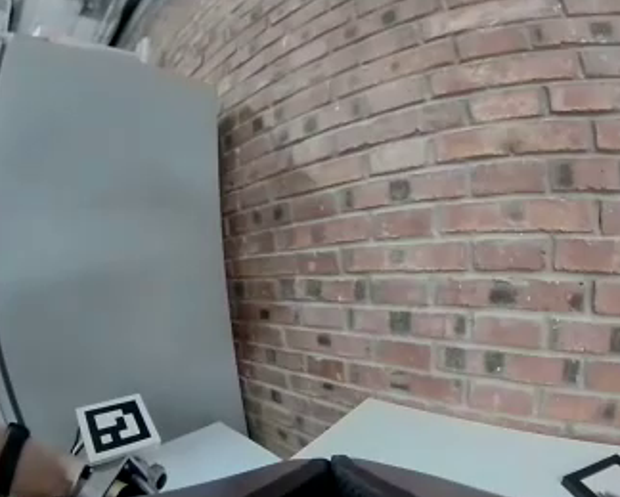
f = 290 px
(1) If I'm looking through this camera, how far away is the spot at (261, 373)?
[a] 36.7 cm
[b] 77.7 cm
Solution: b
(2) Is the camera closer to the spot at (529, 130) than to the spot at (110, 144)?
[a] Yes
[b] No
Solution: a
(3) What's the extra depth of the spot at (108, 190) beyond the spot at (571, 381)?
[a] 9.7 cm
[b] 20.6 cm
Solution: b
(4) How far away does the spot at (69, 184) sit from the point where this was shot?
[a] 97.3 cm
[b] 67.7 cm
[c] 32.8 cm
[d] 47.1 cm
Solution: d
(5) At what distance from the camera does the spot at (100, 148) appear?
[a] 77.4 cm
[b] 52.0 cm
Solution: b
